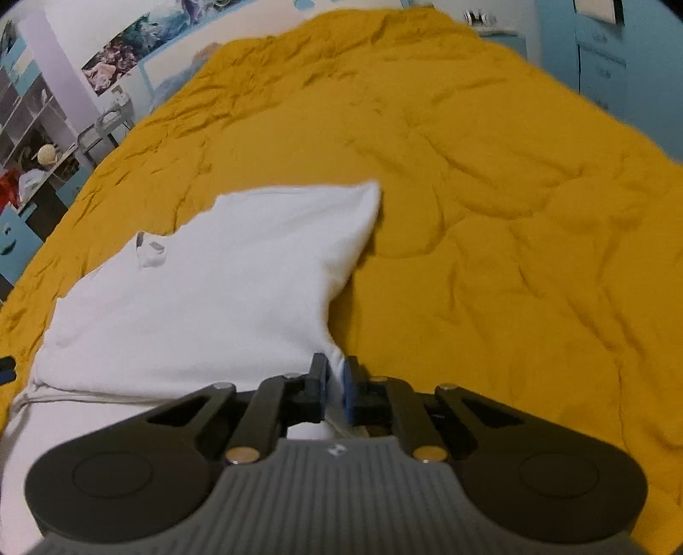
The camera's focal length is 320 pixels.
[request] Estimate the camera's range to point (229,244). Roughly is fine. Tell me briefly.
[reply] It's 0.26 meters away.
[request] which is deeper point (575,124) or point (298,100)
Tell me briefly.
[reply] Point (298,100) is the farther one.
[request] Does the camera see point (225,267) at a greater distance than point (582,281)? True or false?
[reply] true
